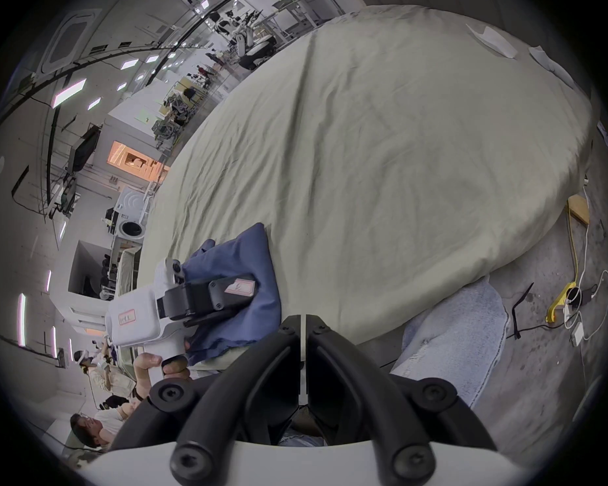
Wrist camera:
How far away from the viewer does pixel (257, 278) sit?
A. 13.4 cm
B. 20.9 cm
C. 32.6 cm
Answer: B. 20.9 cm
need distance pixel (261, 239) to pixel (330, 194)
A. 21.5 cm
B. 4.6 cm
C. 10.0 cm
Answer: C. 10.0 cm
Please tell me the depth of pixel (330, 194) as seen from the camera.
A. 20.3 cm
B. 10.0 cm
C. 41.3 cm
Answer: A. 20.3 cm
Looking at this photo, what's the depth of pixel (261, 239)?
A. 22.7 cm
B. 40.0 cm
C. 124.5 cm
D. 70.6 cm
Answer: A. 22.7 cm
